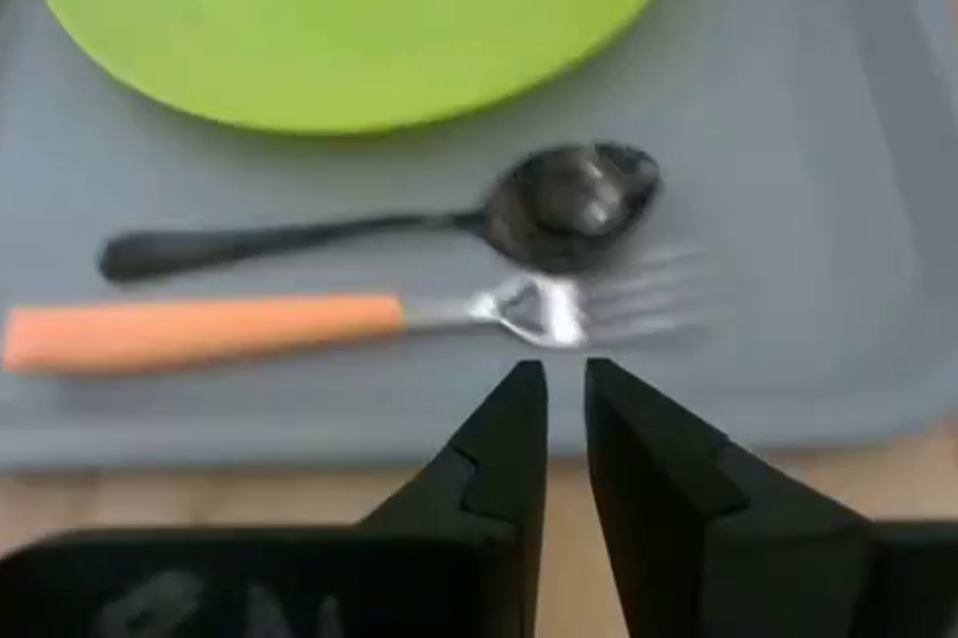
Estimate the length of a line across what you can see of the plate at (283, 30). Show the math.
True size ≈ 17.9 cm
Edge pixels: (69, 32), (617, 32)
Size in the image = 617 − 69 = 548 px
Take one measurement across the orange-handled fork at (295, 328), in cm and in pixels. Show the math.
True size ≈ 19.3 cm
Edge pixels: (2, 352), (679, 297)
Size in the image = √((679 − 2)² + (352 − 297)²) = 679 px
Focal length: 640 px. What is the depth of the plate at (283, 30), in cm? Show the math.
Distance from the camera = focal length × true size / size in the image = 640 × 17.9 / 548 = 20.9 cm
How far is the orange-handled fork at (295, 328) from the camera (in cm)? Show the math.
Distance from the camera = focal length × true size / size in the image = 640 × 19.3 / 679 = 18.2 cm
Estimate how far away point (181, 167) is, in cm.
21.1
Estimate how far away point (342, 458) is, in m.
0.155
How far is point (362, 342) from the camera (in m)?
0.187
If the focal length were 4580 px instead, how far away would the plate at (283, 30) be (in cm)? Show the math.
Distance from the camera = focal length × true size / size in the image = 4580 × 17.9 / 548 = 149.6 cm
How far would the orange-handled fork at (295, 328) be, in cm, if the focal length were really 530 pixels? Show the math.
Distance from the camera = focal length × true size / size in the image = 530 × 19.3 / 679 = 15.1 cm
